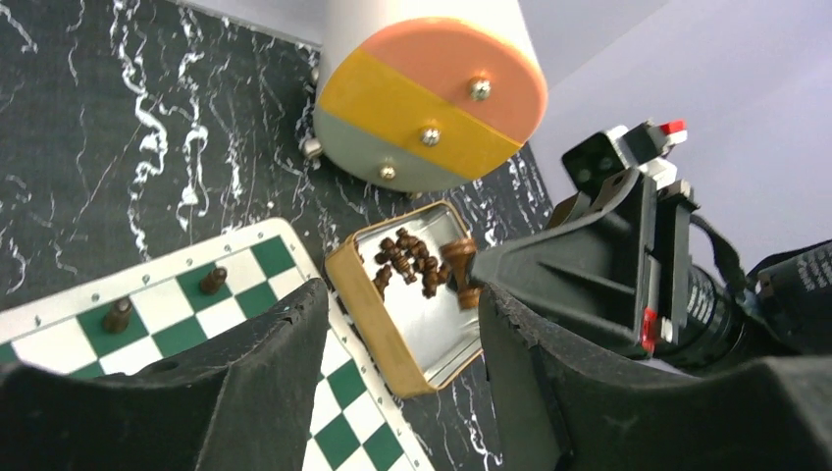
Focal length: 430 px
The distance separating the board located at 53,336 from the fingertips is 29cm.
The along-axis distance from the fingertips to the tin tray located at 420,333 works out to 16cm.
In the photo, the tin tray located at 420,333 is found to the right of the gripper.
